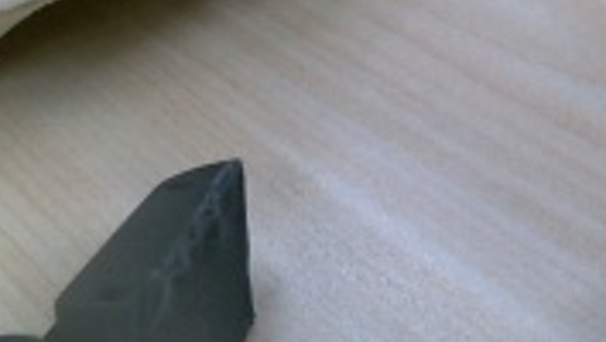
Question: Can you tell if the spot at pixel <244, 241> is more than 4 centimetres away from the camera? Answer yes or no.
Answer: Yes

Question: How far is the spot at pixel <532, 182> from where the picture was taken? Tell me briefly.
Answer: 11.8 centimetres from the camera.

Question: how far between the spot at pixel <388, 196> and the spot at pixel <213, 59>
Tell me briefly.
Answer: approx 4.3 centimetres

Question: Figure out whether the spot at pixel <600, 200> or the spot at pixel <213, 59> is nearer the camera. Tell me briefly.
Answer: Should be the spot at pixel <600, 200>.

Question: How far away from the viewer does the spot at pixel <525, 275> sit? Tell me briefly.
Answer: The spot at pixel <525, 275> sits about 11.0 centimetres away.

